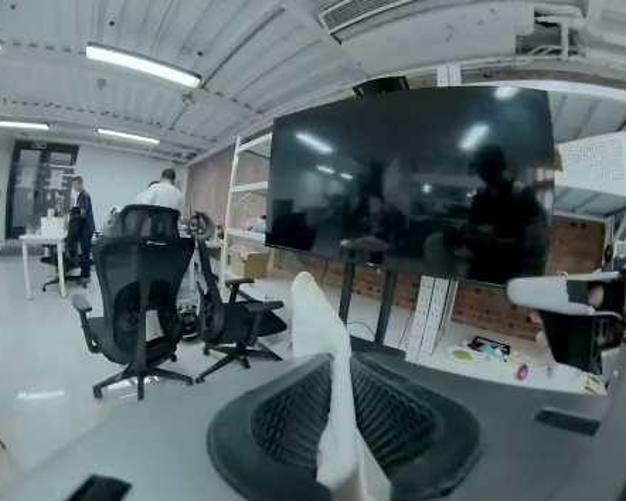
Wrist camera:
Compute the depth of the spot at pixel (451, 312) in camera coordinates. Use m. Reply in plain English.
Around 1.21 m.
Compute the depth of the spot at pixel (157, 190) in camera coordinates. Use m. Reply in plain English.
Around 2.10 m.
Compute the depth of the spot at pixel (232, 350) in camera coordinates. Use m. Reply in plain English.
Around 1.48 m.
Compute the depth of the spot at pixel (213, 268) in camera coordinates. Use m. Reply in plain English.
Around 3.83 m.
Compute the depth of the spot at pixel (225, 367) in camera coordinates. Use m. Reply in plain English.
Around 1.42 m.
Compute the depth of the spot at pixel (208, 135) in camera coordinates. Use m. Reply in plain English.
Around 4.02 m.
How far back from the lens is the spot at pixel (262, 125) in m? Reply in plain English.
Maybe 2.79 m.
